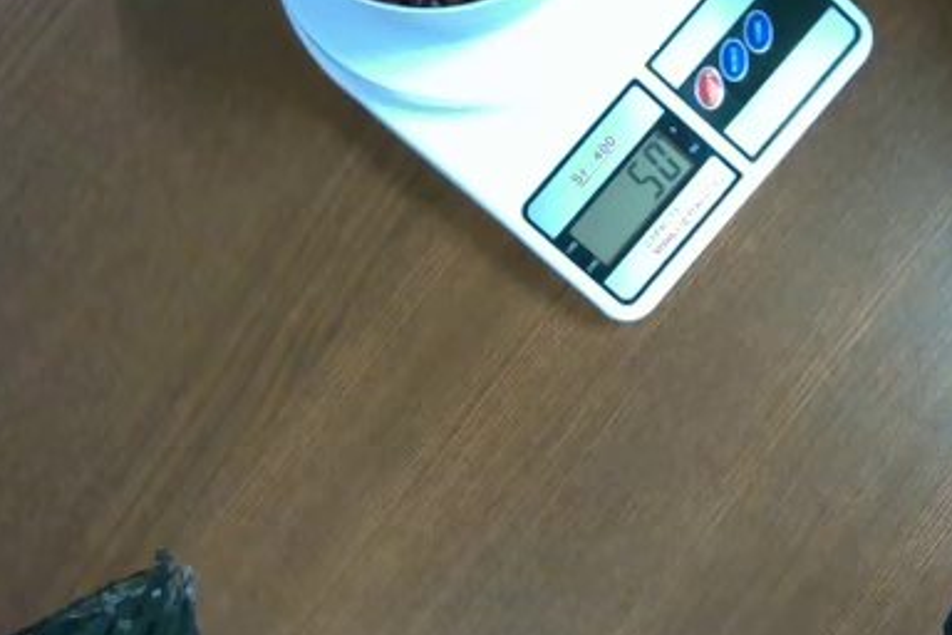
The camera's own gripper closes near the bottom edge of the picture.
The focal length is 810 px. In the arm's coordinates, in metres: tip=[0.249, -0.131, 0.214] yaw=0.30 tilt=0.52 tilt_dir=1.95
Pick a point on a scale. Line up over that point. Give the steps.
Scale: at (606, 97)
Going straight down, the gripper lands at: (602, 461)
Gap right in the picture ≈ 0.000 m
Gap up in the picture ≈ 0.138 m
Picture right, in the arm's axes = (cos(yaw), sin(yaw)) = (cos(0.30), sin(0.30)) = (0.955, 0.296)
Picture up, in the arm's axes = (-sin(yaw), cos(yaw)) = (-0.296, 0.955)
Move = gap right · picture right + gap up · picture up = 0.000 · (0.955, 0.296) + 0.138 · (-0.296, 0.955) = (-0.041, 0.132) m
New position = tip + move = (0.249, -0.131) + (-0.041, 0.132) = (0.208, 0.001) m
Length of the move = √((-0.041)² + 0.132²) = 0.138 m
Lined up before moving (within 0.02 m)? 0.138 ≥ 0.02, so no
